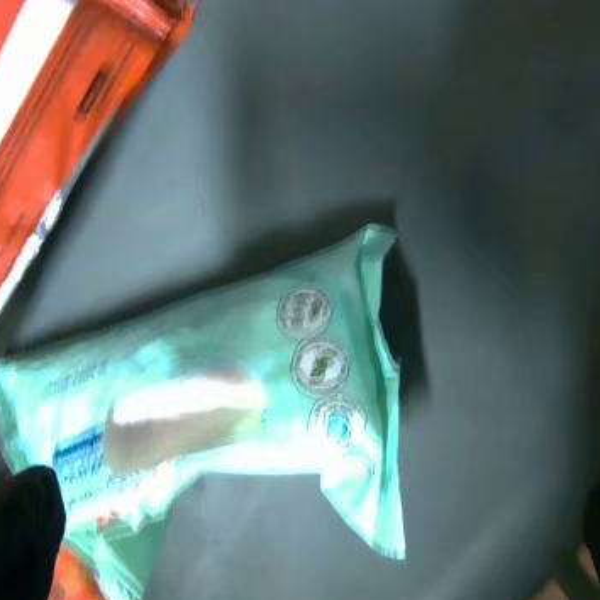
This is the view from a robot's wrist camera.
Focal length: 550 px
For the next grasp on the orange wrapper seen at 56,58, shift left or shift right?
left
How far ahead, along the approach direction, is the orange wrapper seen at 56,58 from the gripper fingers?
0.080 m
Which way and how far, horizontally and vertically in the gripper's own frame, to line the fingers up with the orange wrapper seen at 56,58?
left by 0.066 m, then up by 0.068 m
